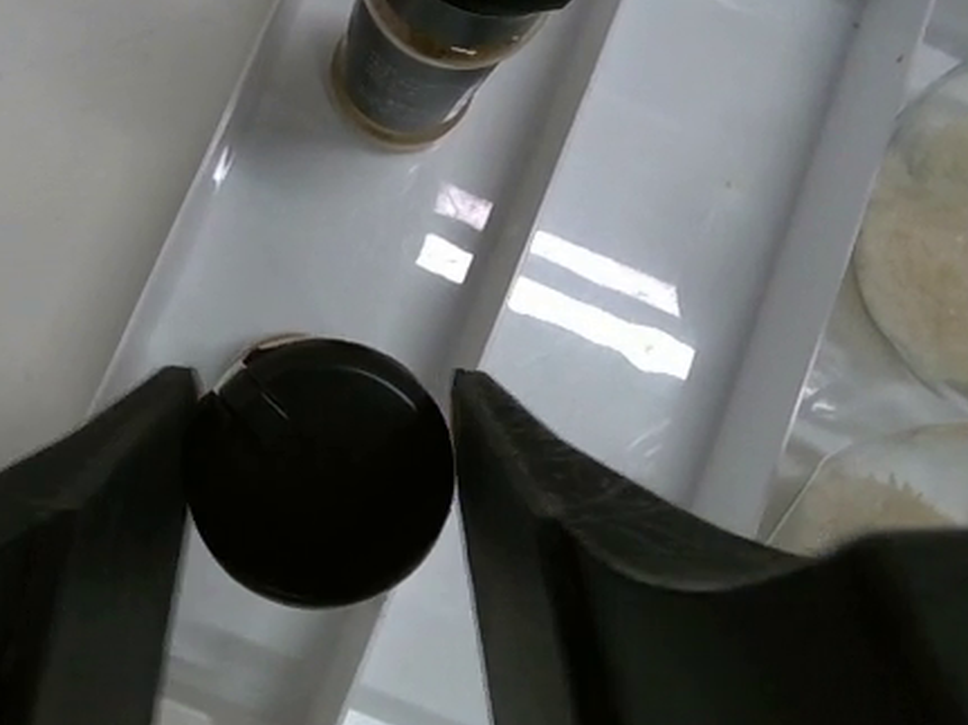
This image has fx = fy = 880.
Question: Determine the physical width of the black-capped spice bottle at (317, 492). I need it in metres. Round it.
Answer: The black-capped spice bottle at (317, 492) has a width of 0.04 metres.

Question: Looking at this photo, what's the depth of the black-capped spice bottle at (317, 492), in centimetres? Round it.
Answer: The estimated depth of the black-capped spice bottle at (317, 492) from the camera is 13 centimetres.

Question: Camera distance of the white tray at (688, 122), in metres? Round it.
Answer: The camera sees the white tray at (688, 122) at a depth of 0.26 metres.

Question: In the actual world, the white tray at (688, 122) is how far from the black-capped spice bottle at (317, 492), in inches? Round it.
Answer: Taking depth into account, the white tray at (688, 122) and the black-capped spice bottle at (317, 492) are 7 inches apart.

